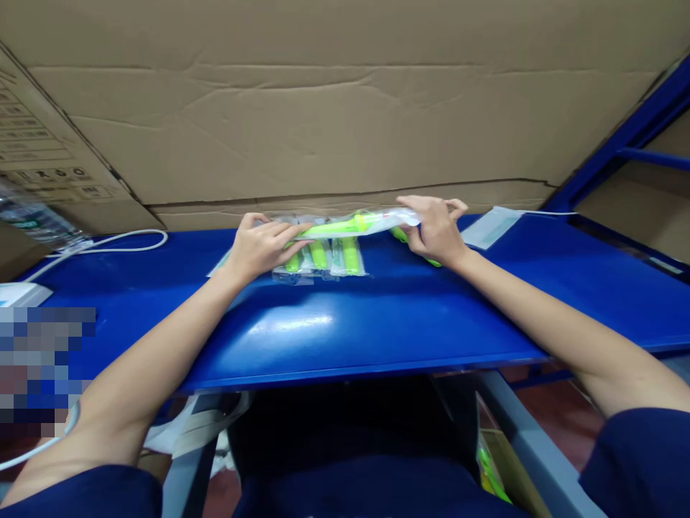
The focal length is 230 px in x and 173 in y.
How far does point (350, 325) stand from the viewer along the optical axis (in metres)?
0.305

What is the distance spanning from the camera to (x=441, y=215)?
0.301m

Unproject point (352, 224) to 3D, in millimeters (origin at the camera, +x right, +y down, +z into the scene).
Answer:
(9, -62, 311)

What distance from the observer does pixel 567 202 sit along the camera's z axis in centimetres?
56.7

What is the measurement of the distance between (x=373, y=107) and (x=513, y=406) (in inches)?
26.16

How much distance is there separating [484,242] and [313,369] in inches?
16.82

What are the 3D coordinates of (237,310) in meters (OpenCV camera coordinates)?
(-0.159, 0.101, 0.325)

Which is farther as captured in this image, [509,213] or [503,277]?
[509,213]

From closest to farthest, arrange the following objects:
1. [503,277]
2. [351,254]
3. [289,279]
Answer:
[503,277], [289,279], [351,254]

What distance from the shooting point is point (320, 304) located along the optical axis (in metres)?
0.337

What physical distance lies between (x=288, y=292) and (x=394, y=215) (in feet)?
0.712

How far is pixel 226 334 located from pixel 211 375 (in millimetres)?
61

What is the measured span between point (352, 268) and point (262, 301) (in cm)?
15.5

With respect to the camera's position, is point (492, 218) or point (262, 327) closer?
point (262, 327)

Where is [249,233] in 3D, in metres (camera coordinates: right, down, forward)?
(-0.123, -0.043, 0.284)

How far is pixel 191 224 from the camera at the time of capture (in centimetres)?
50.1

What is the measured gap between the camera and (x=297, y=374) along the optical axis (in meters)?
0.253

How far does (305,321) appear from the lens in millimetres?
309

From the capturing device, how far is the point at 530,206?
1.933 ft

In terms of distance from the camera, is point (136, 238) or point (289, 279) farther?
point (136, 238)

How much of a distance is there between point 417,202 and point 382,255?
0.512ft

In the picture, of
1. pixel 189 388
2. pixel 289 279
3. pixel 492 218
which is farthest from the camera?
pixel 492 218

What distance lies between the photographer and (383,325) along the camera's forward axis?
306 mm
